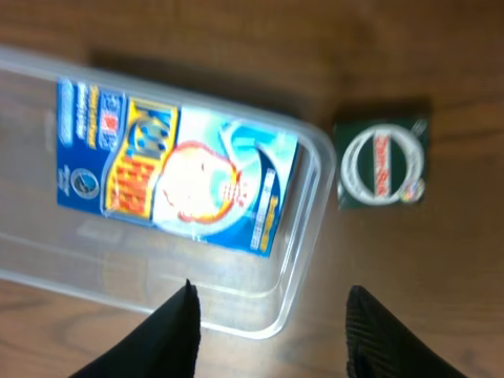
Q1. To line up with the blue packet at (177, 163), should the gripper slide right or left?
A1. Left

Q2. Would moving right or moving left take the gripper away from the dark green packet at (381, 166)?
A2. Left

